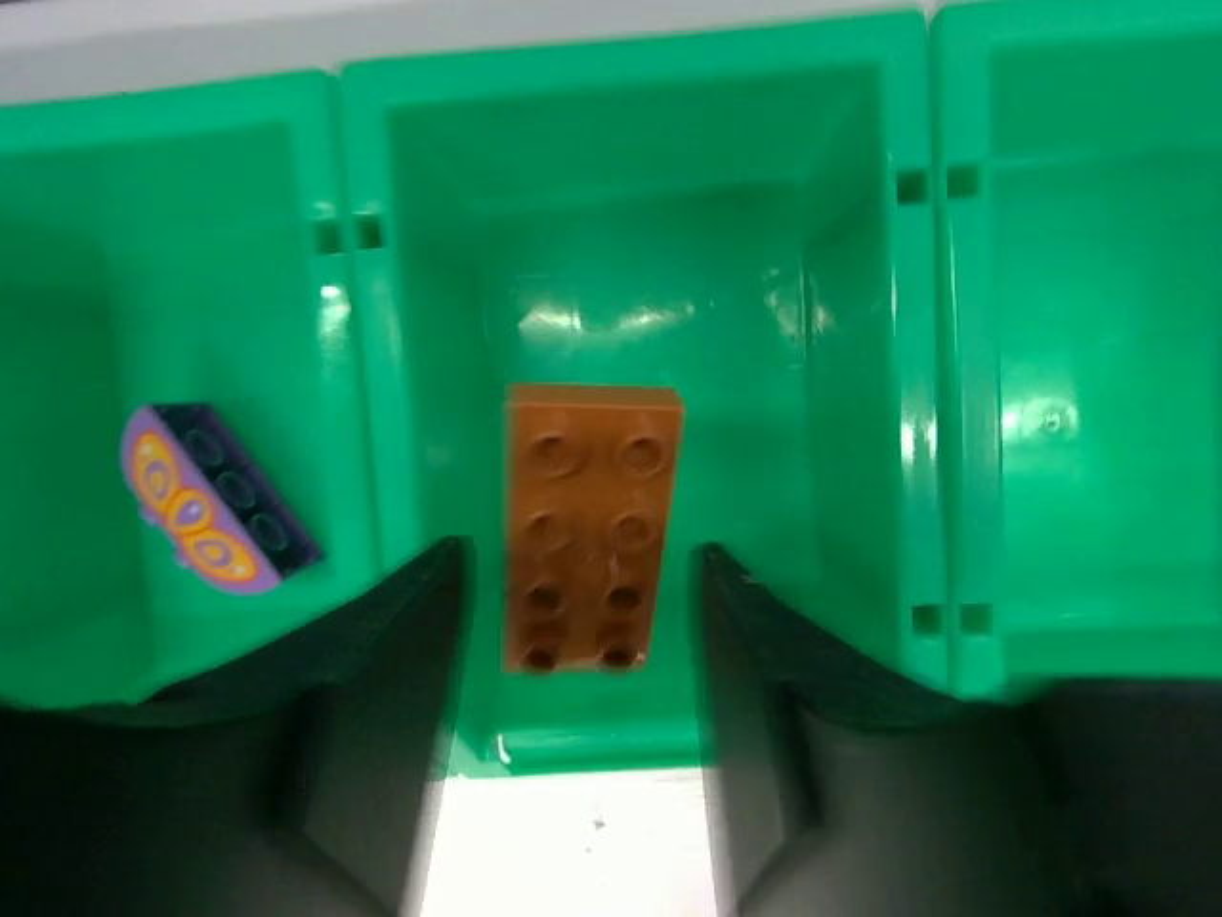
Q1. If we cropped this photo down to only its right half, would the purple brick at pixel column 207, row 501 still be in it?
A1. no

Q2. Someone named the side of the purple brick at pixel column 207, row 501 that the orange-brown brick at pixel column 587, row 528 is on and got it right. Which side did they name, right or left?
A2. right

